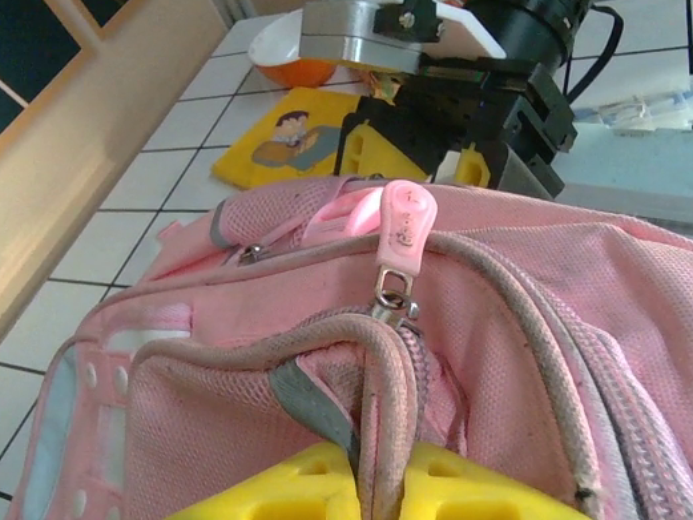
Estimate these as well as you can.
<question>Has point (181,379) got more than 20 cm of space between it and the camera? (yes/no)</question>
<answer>No.</answer>
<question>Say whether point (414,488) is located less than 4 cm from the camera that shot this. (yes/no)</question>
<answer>No.</answer>
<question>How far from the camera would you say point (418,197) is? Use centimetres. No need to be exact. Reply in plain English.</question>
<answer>In camera coordinates, point (418,197) has a depth of 13 cm.</answer>
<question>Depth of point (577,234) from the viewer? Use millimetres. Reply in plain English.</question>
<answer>In camera coordinates, point (577,234) has a depth of 114 mm.</answer>
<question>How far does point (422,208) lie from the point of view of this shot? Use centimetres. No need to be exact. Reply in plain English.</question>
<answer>Point (422,208) has a depth from the camera of 12 cm.</answer>
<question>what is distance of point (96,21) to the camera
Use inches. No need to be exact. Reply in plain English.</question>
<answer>The camera sees point (96,21) at a depth of 26 in.</answer>
